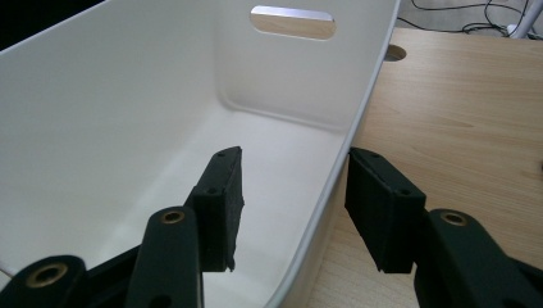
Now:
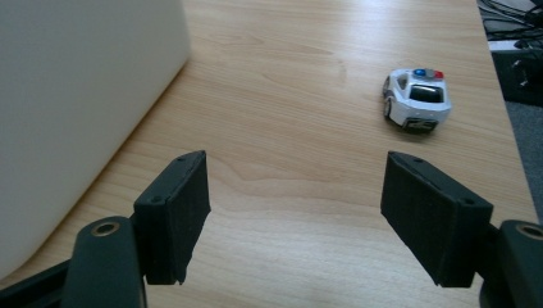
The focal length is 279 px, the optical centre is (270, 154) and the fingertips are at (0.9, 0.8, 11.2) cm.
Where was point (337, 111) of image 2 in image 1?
[500, 188]
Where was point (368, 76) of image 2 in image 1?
[519, 151]
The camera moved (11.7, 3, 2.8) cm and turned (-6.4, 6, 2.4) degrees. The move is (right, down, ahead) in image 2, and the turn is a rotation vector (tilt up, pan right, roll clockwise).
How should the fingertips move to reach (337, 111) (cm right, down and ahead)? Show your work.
Match in image 1: (500, 188)
Lens distortion: small
Without the rotation = (500, 188) rotated by (6.4, -6, -2.4) degrees = (454, 147)
Parallax in x = 454 - 337 = 117 px
Pixels from centre = 454 - 270 = 184 px
Depth = (focal length · move right - pixels from centre · move ahead) / parallax = (279 · 11.7 - 184 · 2.8) / 117 = (3264.3 - 515.2) / 117 = 2749.1 / 117 = 23.5 cm
Right of the camera = (x - centre x) · depth / focal length = (337 - 270) · 23.5 / 279 = 5.6 cm
Down from the camera = (y - centre y) · depth / focal length = (111 - 154) · 23.5 / 279 = -3.6 cm
From the fingertips = (right, down, depth) - fingertips = (5.6, -3.6, 23.5) - (0.9, 0.8, 11.2) = (4.7, -4.4, 12.3) cm
Between the fingers? no
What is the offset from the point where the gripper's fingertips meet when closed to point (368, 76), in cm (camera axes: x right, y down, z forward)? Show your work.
Match in image 1: (519, 151)
Lens distortion: small
Without the rotation = (519, 151) rotated by (6.4, -6, -2.4) degrees = (472, 112)
Parallax in x = 472 - 368 = 104 px
Pixels from centre = 472 - 270 = 202 px
Depth = (focal length · move right - pixels from centre · move ahead) / parallax = (279 · 11.7 - 202 · 2.8) / 104 = (3264.3 - 565.6) / 104 = 2698.7 / 104 = 25.9 cm
Right of the camera = (x - centre x) · depth / focal length = (368 - 270) · 25.9 / 279 = 9.1 cm
Down from the camera = (y - centre y) · depth / focal length = (76 - 154) · 25.9 / 279 = -7.2 cm
From the fingertips = (right, down, depth) - fingertips = (9.1, -7.2, 25.9) - (0.9, 0.8, 11.2) = (8.2, -8.0, 14.7) cm
Between the fingers? no
